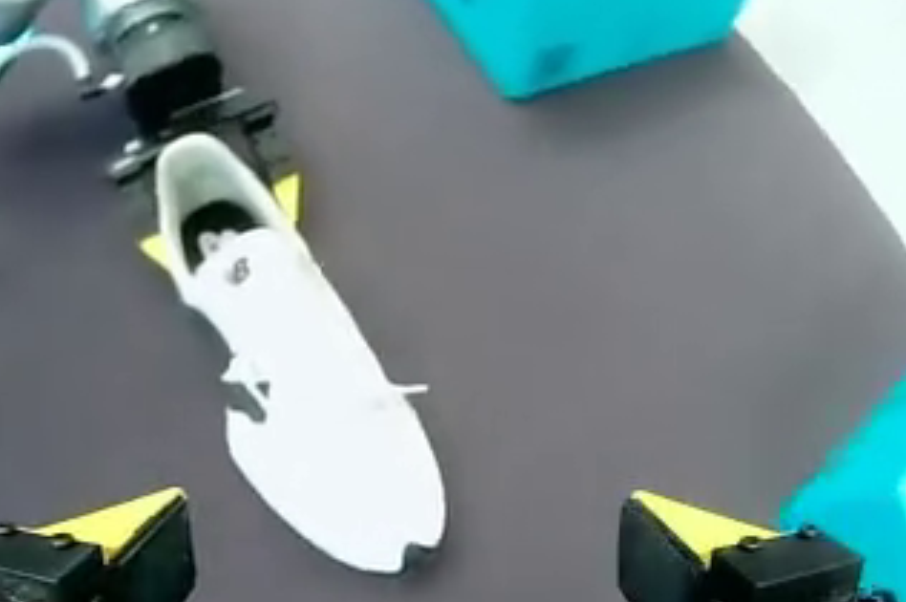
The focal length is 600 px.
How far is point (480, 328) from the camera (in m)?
0.426
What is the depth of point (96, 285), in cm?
42.7
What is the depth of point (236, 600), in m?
0.340
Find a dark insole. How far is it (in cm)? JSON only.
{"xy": [225, 216], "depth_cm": 40.5}
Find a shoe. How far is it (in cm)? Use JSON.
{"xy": [331, 445], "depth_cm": 32.0}
